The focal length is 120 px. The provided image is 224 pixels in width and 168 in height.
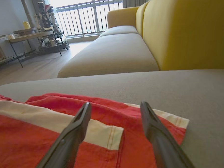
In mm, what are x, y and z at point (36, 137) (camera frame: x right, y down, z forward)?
(-115, 82, 179)

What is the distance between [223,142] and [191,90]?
5.77 inches

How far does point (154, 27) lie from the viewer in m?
0.81

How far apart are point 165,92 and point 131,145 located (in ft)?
0.56

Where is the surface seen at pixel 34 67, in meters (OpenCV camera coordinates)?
(-1.300, -0.281, 2.088)

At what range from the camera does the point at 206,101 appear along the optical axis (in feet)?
0.83

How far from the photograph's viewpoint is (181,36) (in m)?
0.52

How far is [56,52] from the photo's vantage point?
2938mm

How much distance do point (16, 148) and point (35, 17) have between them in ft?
10.69

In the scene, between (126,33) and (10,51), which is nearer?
(126,33)

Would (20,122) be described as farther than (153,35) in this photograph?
No

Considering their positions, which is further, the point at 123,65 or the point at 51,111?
the point at 123,65

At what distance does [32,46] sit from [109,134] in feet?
11.36

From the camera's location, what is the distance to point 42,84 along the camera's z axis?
43.9 centimetres

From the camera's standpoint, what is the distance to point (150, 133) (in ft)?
0.26

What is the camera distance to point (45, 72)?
69.87 inches

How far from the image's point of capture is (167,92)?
0.29m
